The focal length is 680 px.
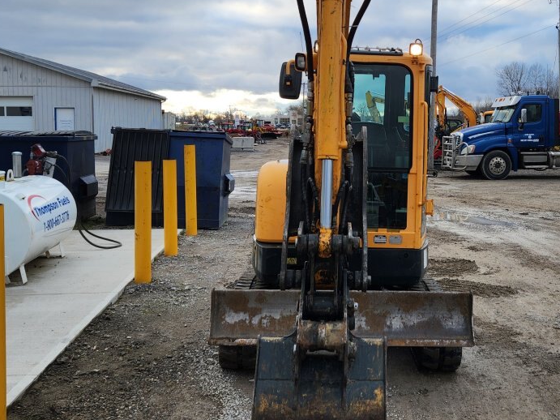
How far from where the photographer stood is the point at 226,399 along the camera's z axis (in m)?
4.80

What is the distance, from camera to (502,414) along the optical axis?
4.39 m

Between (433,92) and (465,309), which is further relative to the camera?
(433,92)

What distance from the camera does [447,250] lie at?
10.2 m

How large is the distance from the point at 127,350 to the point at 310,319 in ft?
8.19

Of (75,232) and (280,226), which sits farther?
(75,232)

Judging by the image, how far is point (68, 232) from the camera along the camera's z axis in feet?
29.4

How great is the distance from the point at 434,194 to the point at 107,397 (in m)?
15.0

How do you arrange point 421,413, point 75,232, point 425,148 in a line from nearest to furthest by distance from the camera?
point 421,413, point 425,148, point 75,232

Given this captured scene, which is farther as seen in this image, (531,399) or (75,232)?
(75,232)

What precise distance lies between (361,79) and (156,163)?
7497mm

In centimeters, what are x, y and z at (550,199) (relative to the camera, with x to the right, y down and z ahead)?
(706, -25, 1689)

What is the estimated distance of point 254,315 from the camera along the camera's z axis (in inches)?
191

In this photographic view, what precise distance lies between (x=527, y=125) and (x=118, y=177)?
50.9 ft

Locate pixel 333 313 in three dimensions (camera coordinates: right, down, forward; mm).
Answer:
(305, 576, 3806)

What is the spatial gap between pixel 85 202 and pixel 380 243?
874 cm

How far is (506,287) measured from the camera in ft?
25.8

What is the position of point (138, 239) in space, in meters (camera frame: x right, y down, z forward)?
(-1.57, 0.33, 7.99)

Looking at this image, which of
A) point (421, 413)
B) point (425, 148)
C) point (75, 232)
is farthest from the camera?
point (75, 232)

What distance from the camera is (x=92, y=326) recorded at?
6499 millimetres

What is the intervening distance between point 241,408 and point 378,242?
162cm

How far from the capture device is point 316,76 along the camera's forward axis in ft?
13.3

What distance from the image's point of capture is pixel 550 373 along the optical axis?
199 inches
